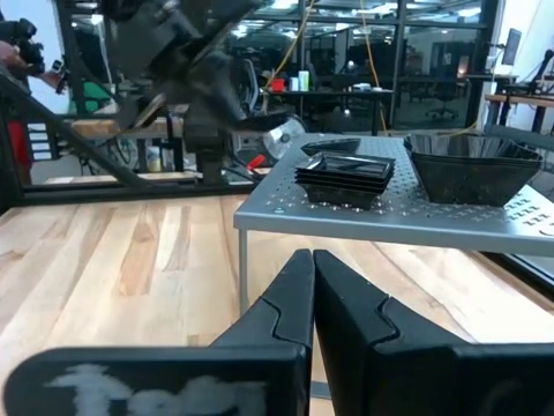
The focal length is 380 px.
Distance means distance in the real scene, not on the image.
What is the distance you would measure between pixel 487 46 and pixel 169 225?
3563 millimetres

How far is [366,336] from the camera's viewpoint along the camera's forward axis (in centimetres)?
6.3

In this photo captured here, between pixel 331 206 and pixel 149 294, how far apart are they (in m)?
0.27

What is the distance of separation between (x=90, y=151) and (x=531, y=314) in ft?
2.33

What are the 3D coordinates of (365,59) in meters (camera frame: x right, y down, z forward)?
(0.786, -1.319, 3.305)

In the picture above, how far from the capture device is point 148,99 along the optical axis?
373 millimetres

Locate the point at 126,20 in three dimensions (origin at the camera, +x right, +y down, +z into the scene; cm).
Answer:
(-13.1, -16.3, 32.6)

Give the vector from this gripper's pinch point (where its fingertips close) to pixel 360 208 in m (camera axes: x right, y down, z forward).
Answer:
(0.046, -0.018, 0.153)

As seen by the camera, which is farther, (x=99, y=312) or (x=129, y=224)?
(x=129, y=224)

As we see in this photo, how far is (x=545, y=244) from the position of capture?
0.723 ft

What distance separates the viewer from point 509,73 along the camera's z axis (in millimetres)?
3144

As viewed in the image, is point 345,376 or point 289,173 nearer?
point 345,376

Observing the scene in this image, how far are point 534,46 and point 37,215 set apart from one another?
146.43 inches

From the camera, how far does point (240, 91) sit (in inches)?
15.44

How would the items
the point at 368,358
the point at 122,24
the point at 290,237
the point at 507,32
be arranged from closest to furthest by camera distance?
the point at 368,358 → the point at 122,24 → the point at 290,237 → the point at 507,32

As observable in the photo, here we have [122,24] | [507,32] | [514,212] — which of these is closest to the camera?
[514,212]

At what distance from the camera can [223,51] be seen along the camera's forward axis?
37.6 cm

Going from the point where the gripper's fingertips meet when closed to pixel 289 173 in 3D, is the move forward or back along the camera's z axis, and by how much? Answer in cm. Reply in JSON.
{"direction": "forward", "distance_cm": 22.9}

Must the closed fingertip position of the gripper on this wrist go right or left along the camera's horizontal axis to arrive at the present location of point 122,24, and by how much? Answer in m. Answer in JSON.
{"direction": "left", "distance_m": 0.148}

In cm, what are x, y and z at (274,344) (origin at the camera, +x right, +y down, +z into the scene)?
(0.0, 2.1, 5.7)

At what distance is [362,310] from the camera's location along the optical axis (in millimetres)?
70

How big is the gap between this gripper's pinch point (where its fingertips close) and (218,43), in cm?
30.8

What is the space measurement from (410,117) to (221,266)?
3563mm

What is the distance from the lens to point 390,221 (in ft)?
0.80

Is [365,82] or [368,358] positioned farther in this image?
[365,82]

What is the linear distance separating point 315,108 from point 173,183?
9.284 ft

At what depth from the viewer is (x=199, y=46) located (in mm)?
349
